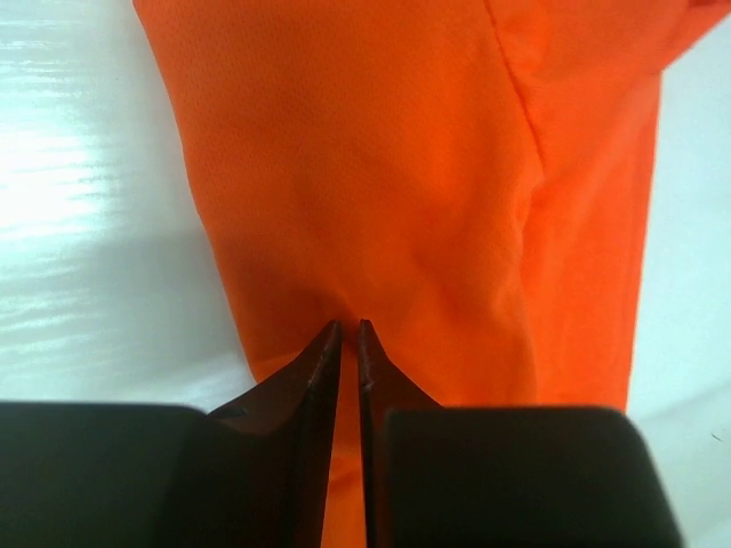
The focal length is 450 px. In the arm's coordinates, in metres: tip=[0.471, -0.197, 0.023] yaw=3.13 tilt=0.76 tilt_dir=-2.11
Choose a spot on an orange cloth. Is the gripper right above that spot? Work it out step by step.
Orange cloth: at (427, 168)
Going straight down, the gripper lands at: (347, 328)
Gap right in the picture ≈ 0.025 m
Gap up in the picture ≈ 0.051 m
Picture right, in the arm's axes = (cos(yaw), sin(yaw)) = (cos(3.13), sin(3.13)) = (-1.000, 0.012)
Picture up, in the arm's axes = (-sin(yaw), cos(yaw)) = (-0.012, -1.000)
Move = gap right × picture right + gap up × picture up = 0.025 × (-1.000, 0.012) + 0.051 × (-0.012, -1.000) = (-0.026, -0.051) m
Target = tip + move = (0.471, -0.197) + (-0.026, -0.051) = (0.445, -0.248) m
Distance to move = √((-0.026)² + (-0.051)²) = 0.057 m
Lined up (within 0.02 m)? 0.057 ≥ 0.02, so no
